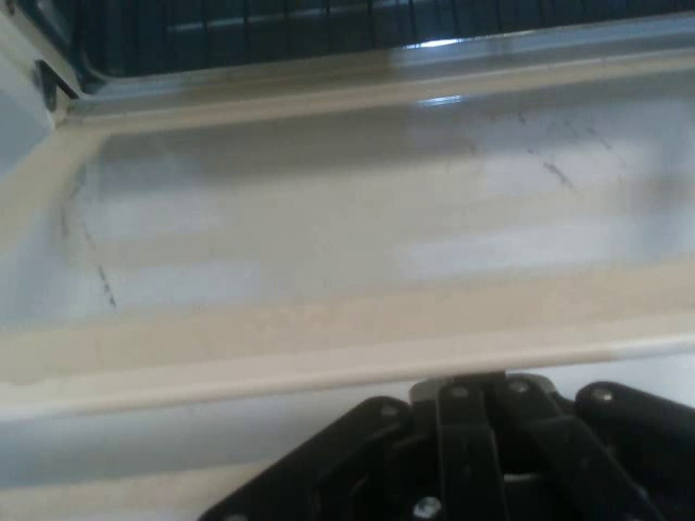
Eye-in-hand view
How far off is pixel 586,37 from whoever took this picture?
0.389 m
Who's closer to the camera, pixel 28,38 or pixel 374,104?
pixel 28,38
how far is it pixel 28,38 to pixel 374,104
0.184 m
